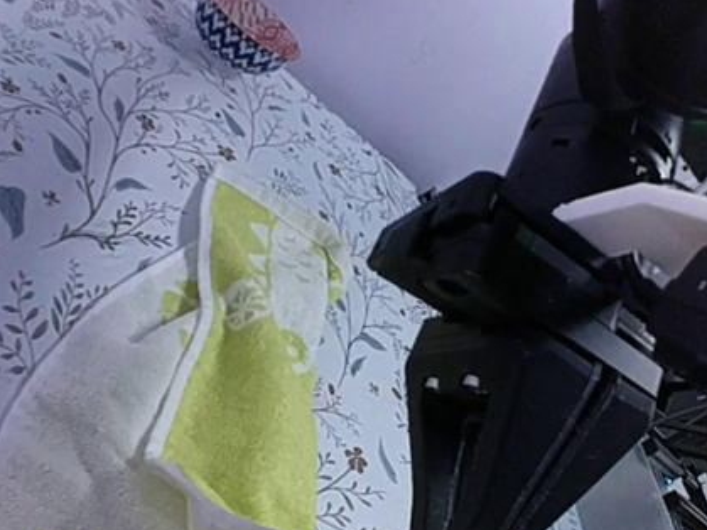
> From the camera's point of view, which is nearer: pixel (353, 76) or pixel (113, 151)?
pixel (113, 151)
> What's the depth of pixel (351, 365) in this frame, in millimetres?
386
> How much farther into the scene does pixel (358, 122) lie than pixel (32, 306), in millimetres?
516
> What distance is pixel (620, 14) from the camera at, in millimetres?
144
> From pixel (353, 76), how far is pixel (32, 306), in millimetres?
559
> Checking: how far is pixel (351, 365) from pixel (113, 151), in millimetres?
210
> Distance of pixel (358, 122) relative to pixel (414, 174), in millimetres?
113
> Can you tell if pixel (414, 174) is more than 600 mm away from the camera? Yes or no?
yes
